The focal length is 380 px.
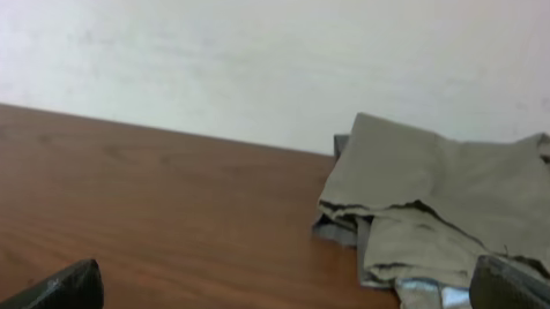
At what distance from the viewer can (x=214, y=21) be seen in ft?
1.902

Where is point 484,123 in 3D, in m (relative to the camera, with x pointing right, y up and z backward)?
(0.328, 0.048, -0.575)

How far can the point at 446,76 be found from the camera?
555 mm

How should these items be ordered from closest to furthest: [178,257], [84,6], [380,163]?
1. [178,257]
2. [380,163]
3. [84,6]

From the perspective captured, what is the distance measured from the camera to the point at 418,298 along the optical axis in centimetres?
31.8

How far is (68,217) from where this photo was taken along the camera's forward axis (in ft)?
1.383

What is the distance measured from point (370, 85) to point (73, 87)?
51.6 centimetres

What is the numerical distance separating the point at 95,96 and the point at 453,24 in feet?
1.964

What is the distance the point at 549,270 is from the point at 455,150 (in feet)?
0.710

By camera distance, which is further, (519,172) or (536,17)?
(536,17)

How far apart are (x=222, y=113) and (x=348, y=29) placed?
24.7 cm

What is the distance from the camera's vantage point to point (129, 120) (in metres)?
0.681

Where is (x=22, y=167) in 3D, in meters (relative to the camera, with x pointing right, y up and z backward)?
(-0.338, -0.018, -0.506)

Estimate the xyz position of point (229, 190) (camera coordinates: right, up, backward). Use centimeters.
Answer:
(-6.1, -4.9, -50.5)

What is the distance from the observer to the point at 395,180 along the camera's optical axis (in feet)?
1.307

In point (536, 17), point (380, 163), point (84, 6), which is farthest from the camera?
point (84, 6)

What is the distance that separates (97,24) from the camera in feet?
2.017

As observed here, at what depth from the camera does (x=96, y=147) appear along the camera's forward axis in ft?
1.917

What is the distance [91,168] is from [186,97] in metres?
0.196

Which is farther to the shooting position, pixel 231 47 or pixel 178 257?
pixel 231 47

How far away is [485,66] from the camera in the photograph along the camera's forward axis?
54.0cm

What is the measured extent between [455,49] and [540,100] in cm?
15.3

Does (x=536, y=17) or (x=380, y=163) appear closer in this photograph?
(x=380, y=163)
